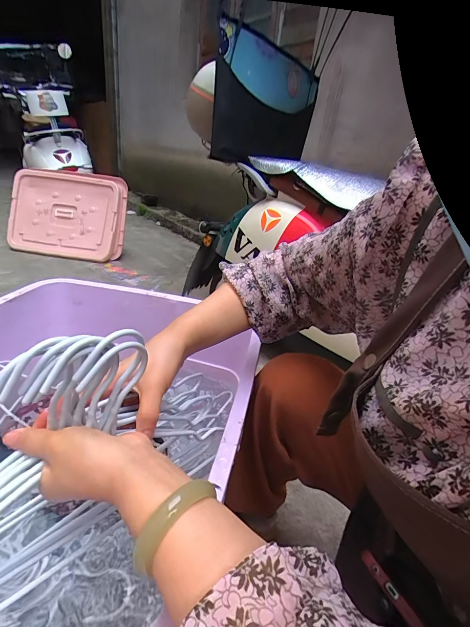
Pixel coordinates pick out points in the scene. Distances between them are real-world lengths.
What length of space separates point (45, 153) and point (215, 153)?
187.8 centimetres

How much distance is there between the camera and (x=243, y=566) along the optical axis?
7.06 inches

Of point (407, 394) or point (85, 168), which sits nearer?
point (407, 394)

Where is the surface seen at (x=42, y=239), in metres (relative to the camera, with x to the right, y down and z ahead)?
(-1.316, -0.501, 2.248)

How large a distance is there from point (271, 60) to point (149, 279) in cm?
127.1

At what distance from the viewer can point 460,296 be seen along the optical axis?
0.222m

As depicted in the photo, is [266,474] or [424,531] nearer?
[424,531]

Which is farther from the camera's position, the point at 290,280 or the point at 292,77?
the point at 292,77

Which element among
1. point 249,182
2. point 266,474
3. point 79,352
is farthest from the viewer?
point 249,182

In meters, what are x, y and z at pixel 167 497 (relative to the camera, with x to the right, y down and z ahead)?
(-0.044, 0.121, 0.217)

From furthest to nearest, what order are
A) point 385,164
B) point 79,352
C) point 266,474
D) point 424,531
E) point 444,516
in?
point 385,164 → point 266,474 → point 79,352 → point 424,531 → point 444,516

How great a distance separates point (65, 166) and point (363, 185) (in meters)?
2.130

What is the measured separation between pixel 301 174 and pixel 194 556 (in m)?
1.046

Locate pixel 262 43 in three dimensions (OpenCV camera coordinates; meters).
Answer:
(0.097, -0.953, 1.163)

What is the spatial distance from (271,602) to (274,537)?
2.025ft

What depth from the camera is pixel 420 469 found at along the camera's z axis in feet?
0.715

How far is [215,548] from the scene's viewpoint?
0.632 feet

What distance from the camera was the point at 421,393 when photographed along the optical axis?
224 mm

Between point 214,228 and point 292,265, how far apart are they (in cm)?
99.5

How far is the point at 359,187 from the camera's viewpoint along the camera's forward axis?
1.005 meters

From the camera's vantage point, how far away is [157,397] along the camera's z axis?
33.1 cm

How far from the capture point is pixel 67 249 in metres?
2.204

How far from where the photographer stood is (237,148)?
1.252 m
